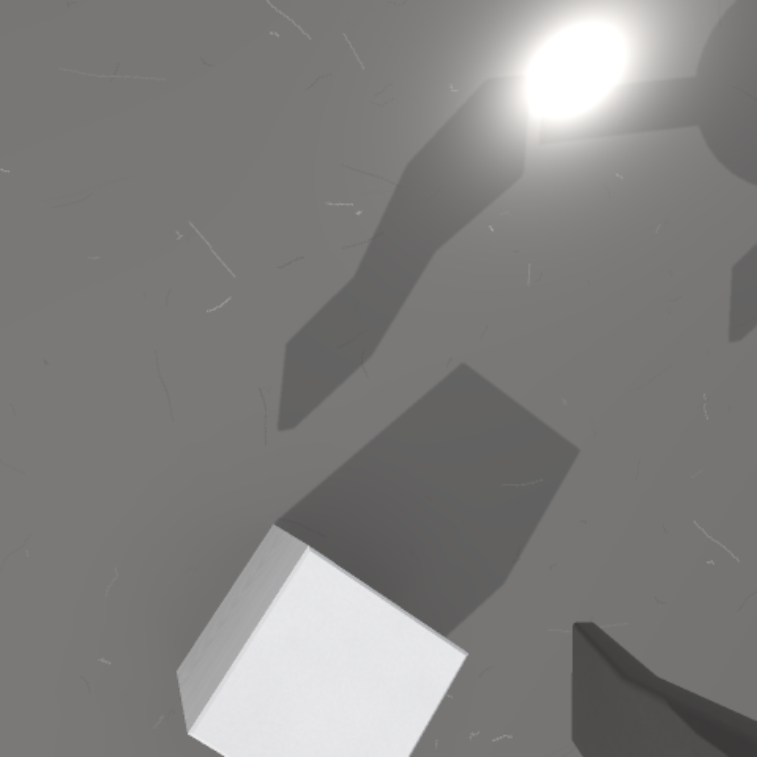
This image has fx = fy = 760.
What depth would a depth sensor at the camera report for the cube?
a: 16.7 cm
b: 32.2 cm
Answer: a
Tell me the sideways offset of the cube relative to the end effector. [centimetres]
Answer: right: 0.7 cm
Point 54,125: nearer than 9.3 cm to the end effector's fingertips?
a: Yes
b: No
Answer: b
